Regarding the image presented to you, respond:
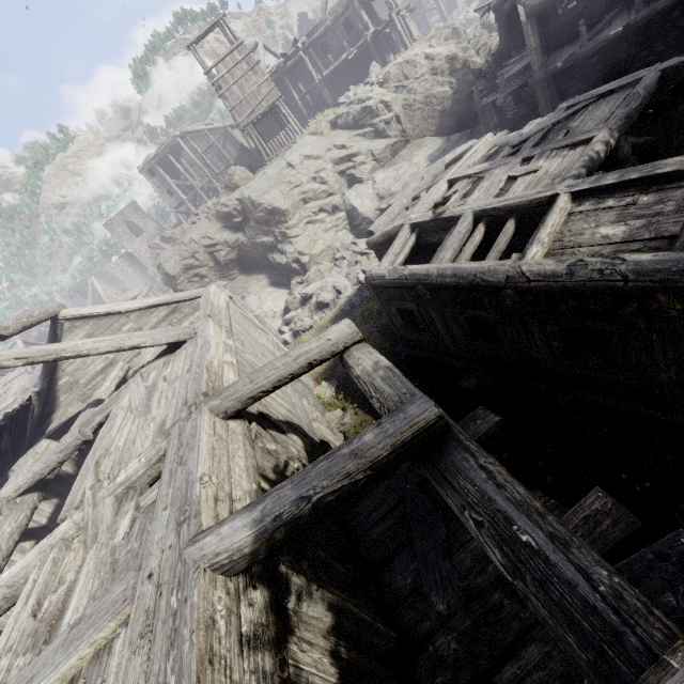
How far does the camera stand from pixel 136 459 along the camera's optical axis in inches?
187

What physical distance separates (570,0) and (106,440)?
98.2ft

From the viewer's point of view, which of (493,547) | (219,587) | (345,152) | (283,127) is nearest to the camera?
(493,547)

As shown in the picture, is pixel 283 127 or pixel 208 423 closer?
pixel 208 423

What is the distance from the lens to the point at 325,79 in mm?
29641

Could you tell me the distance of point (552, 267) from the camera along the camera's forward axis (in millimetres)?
5418

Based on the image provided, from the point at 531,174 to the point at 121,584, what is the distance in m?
10.1

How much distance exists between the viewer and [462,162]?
435 inches

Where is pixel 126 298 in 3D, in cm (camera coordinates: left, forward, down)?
(2076, 3297, -417)

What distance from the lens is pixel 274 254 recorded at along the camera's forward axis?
20.3 m

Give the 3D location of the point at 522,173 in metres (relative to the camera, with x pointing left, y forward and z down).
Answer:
(-4.27, 8.12, -4.00)

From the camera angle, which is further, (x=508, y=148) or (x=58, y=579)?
(x=508, y=148)

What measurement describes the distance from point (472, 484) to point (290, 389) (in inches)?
297

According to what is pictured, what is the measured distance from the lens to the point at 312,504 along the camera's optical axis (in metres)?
2.87

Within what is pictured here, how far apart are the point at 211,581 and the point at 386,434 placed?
1.80 meters

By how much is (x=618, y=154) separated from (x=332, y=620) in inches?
386

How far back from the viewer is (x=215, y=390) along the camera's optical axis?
17.8ft

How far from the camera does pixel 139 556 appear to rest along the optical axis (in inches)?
136

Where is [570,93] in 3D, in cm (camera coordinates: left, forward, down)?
(-1032, 1546, -1123)

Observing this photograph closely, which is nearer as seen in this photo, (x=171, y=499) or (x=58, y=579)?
(x=171, y=499)

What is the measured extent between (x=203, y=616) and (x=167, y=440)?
277cm

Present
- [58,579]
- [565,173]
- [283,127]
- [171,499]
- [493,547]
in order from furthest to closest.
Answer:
[283,127] > [565,173] > [58,579] > [171,499] > [493,547]

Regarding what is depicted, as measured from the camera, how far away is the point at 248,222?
20.6 meters
